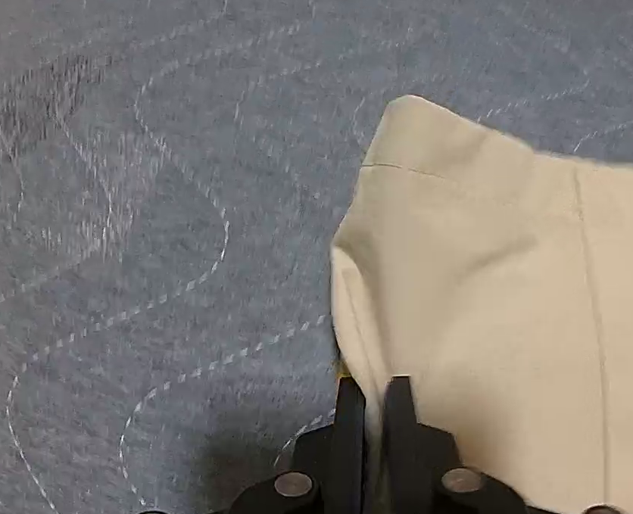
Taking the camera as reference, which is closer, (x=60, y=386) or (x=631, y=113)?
(x=60, y=386)

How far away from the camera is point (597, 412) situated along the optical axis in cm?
12.9

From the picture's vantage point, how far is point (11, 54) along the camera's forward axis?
23.2cm

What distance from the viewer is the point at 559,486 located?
4.72 inches

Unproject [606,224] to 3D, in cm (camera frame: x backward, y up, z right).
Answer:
(-16.1, 1.4, 11.5)

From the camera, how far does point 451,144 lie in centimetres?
17.4

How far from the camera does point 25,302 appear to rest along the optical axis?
15.4 centimetres

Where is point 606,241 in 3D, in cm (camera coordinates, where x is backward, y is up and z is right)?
(-15.7, 0.7, 11.3)

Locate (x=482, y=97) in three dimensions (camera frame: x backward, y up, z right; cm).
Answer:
(-19.8, 7.5, 7.6)

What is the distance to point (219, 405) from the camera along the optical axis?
138 millimetres

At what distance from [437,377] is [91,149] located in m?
0.171

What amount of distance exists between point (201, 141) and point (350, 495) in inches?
6.11

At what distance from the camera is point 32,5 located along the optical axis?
263mm

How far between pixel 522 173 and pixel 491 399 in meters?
0.091

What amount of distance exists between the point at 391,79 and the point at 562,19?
0.472 feet

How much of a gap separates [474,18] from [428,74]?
6.8cm

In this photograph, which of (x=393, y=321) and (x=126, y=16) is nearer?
(x=393, y=321)

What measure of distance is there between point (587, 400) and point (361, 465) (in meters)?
0.092

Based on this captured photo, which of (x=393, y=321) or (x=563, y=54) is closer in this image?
(x=393, y=321)

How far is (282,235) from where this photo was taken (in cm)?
16.7

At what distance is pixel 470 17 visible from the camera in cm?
23.4
